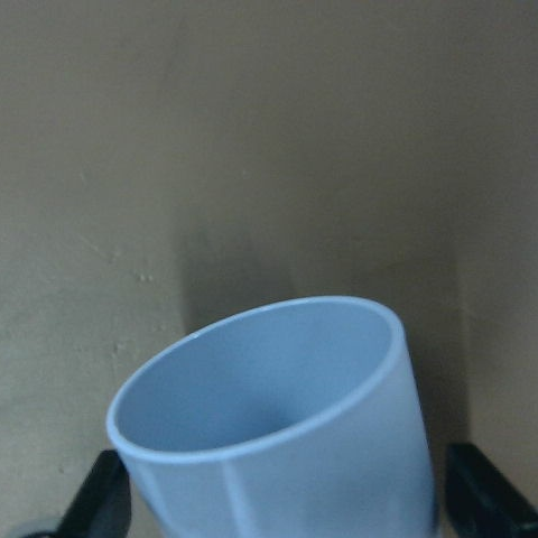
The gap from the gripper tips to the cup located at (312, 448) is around 0.051 m.
